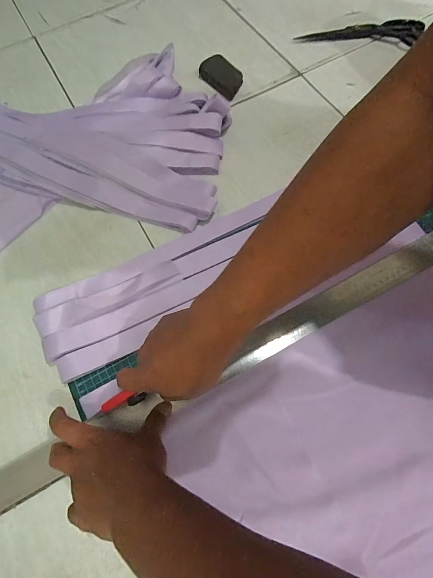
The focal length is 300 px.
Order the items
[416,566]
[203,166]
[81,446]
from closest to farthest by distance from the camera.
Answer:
1. [81,446]
2. [416,566]
3. [203,166]

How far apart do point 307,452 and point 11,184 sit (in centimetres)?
55.8

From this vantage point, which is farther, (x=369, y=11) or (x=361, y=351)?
(x=369, y=11)

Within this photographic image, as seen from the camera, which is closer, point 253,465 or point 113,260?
point 253,465

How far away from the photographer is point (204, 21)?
610mm

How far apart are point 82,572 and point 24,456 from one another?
0.441 feet

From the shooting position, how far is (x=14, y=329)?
1.278 ft

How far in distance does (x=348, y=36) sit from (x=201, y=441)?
0.76m

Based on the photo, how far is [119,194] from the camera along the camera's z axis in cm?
44.7

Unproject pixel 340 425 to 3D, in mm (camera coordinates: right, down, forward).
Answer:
(138, 154, 352)

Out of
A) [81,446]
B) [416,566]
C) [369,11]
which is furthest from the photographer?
[369,11]

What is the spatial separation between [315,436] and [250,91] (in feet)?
1.87

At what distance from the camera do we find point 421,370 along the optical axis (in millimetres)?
375

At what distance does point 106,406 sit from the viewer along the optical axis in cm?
32.6

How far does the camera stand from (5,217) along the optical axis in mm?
444

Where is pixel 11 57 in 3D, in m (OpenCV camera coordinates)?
(-0.423, -0.475, 0.583)

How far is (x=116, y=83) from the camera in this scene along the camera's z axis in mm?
527

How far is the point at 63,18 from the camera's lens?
0.63m

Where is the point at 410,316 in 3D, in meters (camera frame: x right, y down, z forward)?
(0.242, 0.034, 0.395)

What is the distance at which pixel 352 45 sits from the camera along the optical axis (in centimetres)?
58.8

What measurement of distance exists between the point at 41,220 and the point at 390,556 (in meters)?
0.59

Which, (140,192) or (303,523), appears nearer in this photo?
(303,523)

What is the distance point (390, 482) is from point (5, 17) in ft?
3.47
